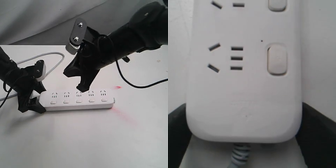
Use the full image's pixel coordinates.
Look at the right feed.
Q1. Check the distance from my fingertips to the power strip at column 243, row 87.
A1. 0.031 meters.

